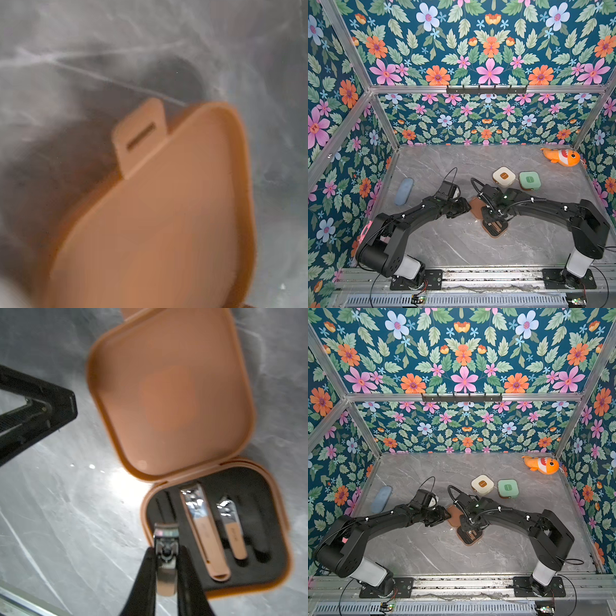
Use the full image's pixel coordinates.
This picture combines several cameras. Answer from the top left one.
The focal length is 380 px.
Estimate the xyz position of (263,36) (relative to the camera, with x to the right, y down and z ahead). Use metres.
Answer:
(0.047, -0.050, 0.211)

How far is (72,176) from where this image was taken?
12.8cm

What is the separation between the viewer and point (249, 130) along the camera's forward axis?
213mm

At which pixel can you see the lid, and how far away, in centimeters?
(151, 270), 15.1 centimeters

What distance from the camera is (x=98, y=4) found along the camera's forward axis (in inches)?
5.16

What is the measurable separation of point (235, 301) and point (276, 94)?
0.104 meters

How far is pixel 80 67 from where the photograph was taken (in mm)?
127

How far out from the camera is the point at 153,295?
0.507ft

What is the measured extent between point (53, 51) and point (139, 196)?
0.056 metres

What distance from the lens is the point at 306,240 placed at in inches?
11.13

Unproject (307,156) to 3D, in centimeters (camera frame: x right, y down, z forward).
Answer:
(8.8, 0.5, 26.6)

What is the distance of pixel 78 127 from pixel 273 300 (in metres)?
0.191

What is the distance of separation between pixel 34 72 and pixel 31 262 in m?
0.058

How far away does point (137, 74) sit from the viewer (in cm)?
14.7

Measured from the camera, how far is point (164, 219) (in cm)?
15.2
